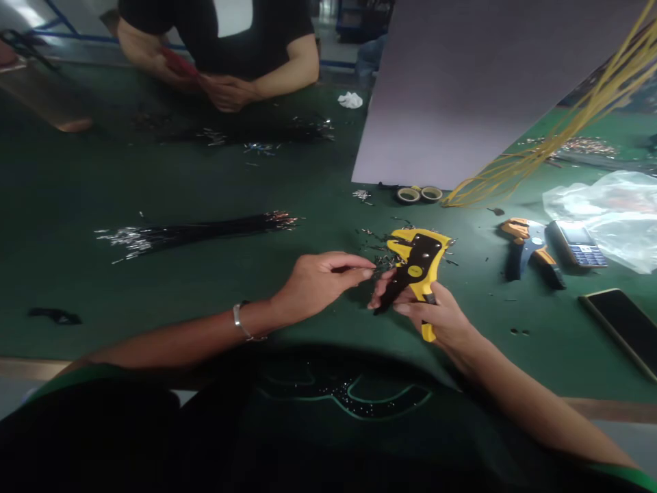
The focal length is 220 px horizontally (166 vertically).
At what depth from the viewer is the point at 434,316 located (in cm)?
22.4

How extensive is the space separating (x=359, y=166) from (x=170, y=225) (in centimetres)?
37.6

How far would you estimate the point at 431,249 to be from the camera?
0.24 metres

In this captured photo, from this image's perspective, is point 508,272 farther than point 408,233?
Yes

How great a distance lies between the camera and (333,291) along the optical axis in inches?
8.79

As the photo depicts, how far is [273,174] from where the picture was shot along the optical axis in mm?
461

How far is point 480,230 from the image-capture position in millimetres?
425

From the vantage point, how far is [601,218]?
0.43 meters

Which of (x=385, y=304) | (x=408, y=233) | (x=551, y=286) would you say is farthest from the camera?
(x=551, y=286)

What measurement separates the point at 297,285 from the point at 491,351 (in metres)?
0.25

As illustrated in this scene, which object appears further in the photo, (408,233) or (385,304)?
(385,304)

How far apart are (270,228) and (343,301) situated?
21.3 cm

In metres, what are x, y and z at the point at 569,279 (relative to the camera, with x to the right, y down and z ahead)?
(0.432, 0.078, 0.385)

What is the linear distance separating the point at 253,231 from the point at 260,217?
40 millimetres

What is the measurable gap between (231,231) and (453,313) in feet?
1.21

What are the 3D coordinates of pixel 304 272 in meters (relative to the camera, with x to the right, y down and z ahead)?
(-0.026, 0.035, 0.224)

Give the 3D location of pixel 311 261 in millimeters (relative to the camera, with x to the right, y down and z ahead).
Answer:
(-18, 21, 231)

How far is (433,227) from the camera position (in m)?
0.42

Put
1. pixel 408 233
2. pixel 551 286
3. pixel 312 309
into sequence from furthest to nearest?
pixel 551 286, pixel 408 233, pixel 312 309

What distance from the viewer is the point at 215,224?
0.40 meters

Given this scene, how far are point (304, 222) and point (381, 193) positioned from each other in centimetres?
18.5

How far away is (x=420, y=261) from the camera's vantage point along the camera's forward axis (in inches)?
9.80

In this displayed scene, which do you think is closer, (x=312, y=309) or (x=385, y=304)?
(x=312, y=309)
